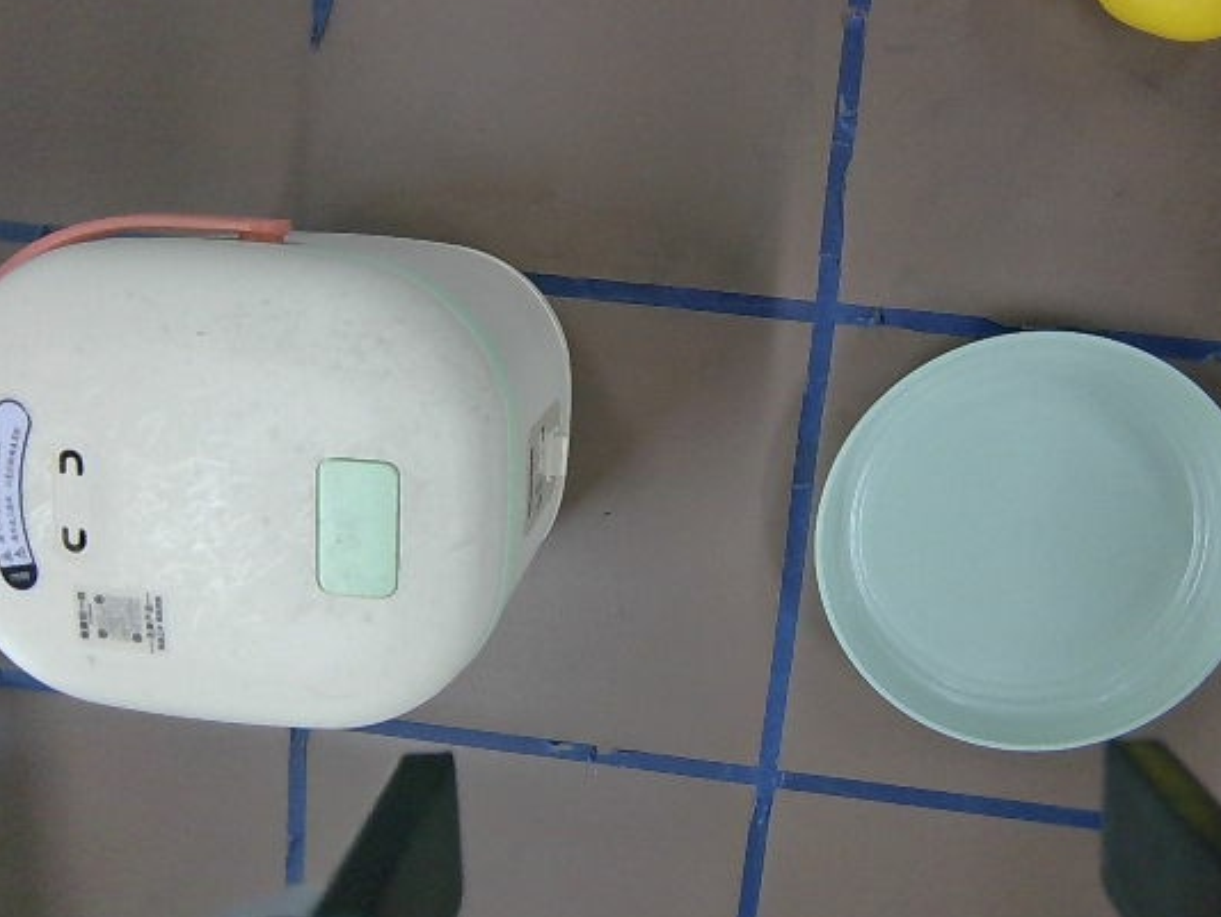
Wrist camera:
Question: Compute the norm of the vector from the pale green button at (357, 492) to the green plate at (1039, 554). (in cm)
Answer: 31.8 cm

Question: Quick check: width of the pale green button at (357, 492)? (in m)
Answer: 0.025 m

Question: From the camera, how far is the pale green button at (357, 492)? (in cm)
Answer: 33.5 cm

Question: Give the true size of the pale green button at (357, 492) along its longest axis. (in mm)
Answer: 45 mm

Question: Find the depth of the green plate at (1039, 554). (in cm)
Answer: 49.9 cm

